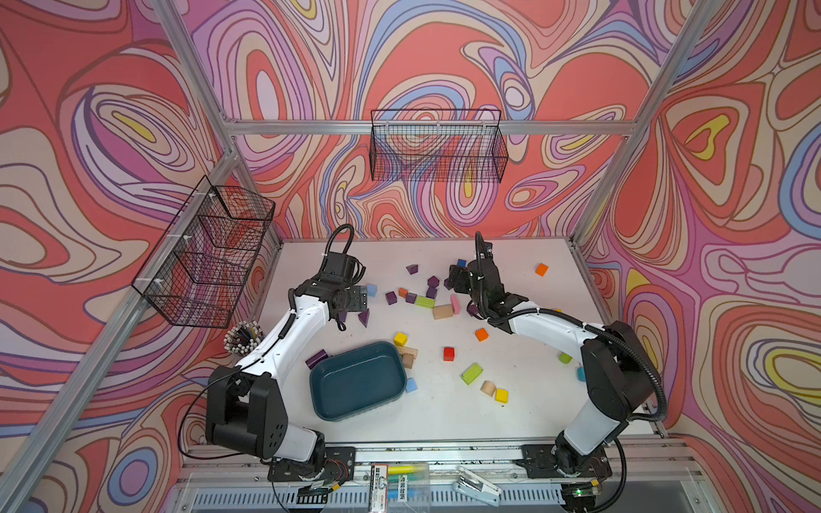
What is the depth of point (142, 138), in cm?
65.1
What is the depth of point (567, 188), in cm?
110.0
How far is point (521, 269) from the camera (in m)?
1.13
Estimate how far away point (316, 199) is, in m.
1.12
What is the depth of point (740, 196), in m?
0.63
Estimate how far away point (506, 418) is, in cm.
83.1
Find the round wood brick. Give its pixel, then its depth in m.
(488, 387), 0.861 m
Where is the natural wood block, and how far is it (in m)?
(441, 312), 1.017 m
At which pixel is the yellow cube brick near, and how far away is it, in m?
(502, 396), 0.850 m
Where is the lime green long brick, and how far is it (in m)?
(429, 303), 1.040 m
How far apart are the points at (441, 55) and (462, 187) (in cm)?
41.0
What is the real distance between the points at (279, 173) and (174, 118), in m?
0.33
